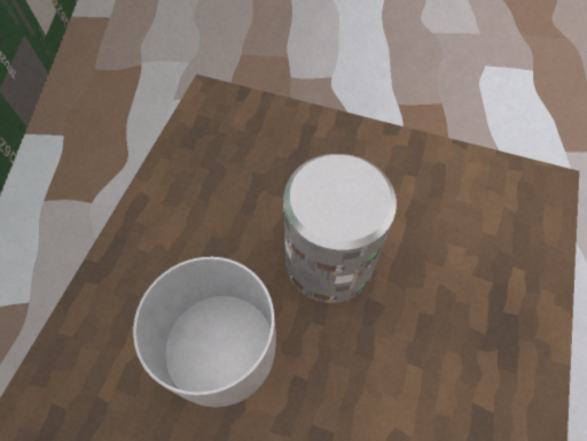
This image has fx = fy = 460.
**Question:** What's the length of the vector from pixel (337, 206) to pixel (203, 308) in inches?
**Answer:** 6 in

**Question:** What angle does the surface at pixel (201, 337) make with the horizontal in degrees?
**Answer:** 0°

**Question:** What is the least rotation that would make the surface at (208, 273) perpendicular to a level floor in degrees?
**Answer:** 1°

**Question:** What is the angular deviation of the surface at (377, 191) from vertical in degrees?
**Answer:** 90°

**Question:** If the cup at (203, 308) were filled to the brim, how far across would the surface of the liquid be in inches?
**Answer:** 3 in

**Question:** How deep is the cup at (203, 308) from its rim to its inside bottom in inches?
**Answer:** 3 in

